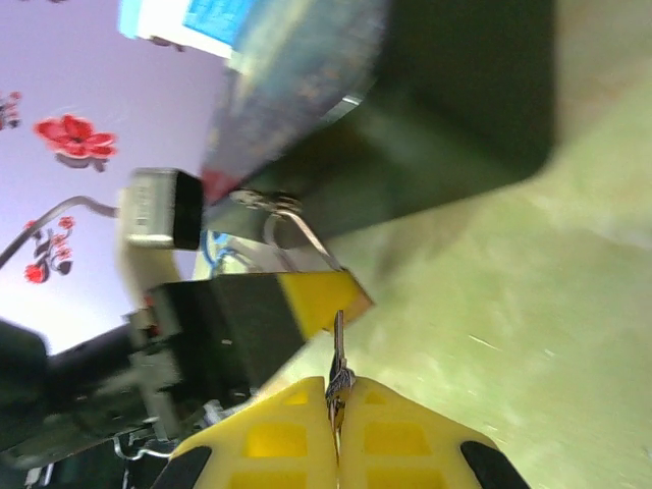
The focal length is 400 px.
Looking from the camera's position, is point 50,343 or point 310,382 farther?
point 50,343

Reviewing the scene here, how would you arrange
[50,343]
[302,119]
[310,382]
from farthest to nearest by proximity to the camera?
[50,343], [302,119], [310,382]

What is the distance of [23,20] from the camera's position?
64.0 cm

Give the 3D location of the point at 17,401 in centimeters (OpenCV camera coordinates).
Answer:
(-14.2, 7.2, 17.9)

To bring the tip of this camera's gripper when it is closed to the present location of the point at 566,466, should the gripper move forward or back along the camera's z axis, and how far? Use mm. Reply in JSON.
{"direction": "forward", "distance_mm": 36}

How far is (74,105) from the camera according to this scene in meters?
0.671

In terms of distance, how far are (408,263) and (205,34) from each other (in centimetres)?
44.6

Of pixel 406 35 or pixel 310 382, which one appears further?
pixel 406 35

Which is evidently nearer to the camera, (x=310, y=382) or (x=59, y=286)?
(x=310, y=382)

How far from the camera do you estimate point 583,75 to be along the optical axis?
0.152 metres

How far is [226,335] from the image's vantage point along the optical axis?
0.190 metres

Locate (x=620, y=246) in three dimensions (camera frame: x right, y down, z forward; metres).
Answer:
(0.096, 0.000, 0.129)

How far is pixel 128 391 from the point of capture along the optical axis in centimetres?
19.1

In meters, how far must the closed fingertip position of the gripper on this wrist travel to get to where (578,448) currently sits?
0.091

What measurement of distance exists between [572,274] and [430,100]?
0.080 metres

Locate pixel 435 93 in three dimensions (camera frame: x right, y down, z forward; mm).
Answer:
(33, -47, 123)

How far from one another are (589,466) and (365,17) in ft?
0.521

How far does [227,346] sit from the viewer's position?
0.626ft

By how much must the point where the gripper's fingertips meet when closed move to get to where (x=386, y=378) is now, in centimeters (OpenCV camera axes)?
(2.9, 3.5, 12.0)

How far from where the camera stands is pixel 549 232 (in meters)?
0.151

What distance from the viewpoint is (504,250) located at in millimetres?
166

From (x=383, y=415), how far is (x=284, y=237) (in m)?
0.215

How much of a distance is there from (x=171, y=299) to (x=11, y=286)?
615 mm

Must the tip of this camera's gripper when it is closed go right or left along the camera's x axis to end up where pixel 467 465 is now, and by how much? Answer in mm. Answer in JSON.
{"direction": "right", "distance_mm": 18}

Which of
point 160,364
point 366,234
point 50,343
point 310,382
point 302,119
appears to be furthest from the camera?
point 50,343

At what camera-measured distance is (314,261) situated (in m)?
0.307

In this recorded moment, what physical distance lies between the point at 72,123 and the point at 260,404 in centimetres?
76.3
